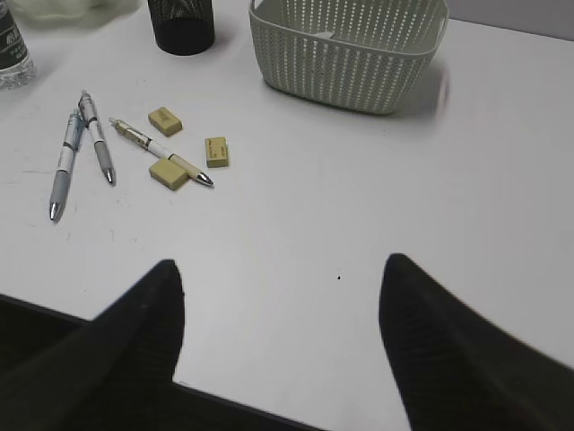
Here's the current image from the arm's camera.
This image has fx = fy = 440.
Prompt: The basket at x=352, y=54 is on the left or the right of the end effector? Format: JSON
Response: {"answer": "right"}

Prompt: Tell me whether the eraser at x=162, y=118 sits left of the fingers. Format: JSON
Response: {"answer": true}

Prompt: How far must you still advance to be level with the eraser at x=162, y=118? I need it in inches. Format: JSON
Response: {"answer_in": 14.6}

